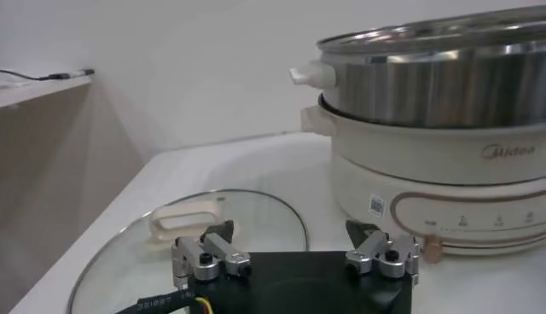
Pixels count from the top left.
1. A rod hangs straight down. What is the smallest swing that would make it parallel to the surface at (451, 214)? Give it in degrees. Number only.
5
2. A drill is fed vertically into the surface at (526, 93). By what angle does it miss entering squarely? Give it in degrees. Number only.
89
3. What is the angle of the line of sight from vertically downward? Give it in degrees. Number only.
65
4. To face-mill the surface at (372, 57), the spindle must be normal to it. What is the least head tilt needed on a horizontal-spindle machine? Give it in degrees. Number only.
3
